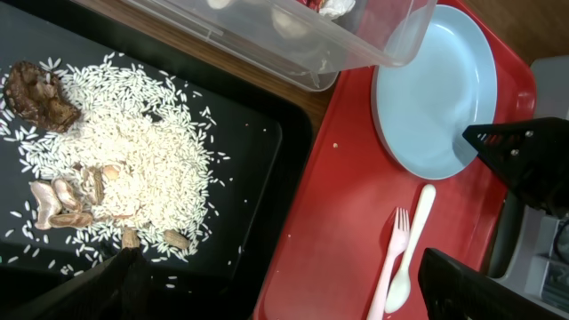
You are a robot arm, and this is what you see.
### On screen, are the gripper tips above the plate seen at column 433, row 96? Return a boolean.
false

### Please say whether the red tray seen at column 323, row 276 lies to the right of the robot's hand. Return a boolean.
true

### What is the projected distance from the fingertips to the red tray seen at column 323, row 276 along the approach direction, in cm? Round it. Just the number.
14

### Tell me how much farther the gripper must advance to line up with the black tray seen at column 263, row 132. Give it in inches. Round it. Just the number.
7

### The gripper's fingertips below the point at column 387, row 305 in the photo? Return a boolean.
false

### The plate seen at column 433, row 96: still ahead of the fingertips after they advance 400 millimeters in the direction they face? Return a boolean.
false

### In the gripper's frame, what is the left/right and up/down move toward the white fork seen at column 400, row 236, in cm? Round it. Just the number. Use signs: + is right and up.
(+13, -15)

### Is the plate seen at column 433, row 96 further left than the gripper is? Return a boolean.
false

